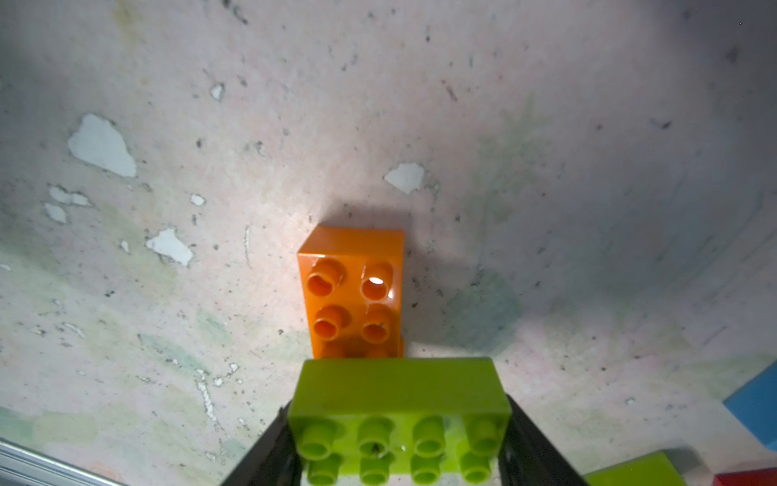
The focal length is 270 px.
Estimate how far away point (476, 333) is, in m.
0.12
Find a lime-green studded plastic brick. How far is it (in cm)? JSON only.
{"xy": [384, 417], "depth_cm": 6.9}
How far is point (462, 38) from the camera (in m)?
0.07
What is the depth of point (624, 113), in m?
0.08
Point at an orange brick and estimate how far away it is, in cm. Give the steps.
Pixel: (349, 260)
Edge pixels: (303, 292), (401, 292)
Size in the image = 401 - 303 = 98 px
Actual size ≈ 3.0 cm
Distance = focal length × actual size / size in the image = 270 × 3.0 / 98 = 8.3 cm
